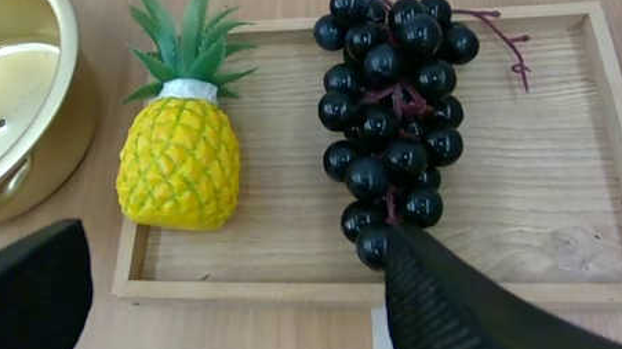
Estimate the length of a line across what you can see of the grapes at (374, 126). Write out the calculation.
Actual size ≈ 7.2 cm
Edge pixels: (325, 129), (461, 122)
Size in the image = sqrt((461 - 325)^2 + (129 - 122)^2) = 136 px
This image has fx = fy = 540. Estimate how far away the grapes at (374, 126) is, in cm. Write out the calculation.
Distance from the camera = focal length * actual size / size in the image = 540 * 7.2 / 136 = 28.6 cm
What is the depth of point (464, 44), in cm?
27.4
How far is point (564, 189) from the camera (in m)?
0.269
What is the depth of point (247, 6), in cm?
36.1
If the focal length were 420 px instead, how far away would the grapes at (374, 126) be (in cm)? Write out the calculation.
Distance from the camera = focal length * actual size / size in the image = 420 * 7.2 / 136 = 22.2 cm
